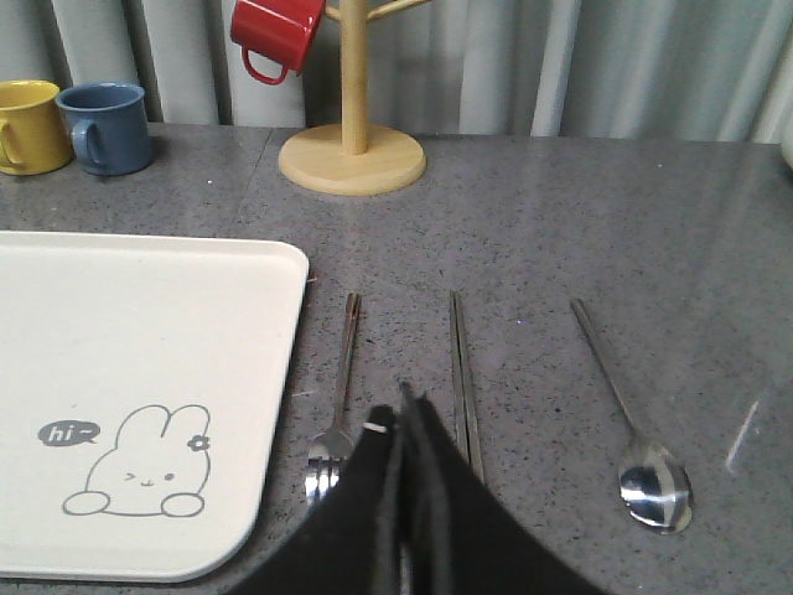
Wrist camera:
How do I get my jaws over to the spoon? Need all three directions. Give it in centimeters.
13.1 centimeters to the right, 13.7 centimeters down and 16.5 centimeters forward

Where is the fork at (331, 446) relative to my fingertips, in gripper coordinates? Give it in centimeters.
3.6 centimeters to the left, 11.9 centimeters down and 16.7 centimeters forward

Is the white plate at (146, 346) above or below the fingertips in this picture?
above

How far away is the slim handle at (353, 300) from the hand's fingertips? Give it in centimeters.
31.9 centimeters

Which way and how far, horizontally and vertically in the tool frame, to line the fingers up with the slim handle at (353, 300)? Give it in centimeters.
3.3 centimeters to the left and 9.3 centimeters down

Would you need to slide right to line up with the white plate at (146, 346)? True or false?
false

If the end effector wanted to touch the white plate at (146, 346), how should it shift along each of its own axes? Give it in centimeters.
16.0 centimeters to the left, 10.2 centimeters down and 25.0 centimeters forward

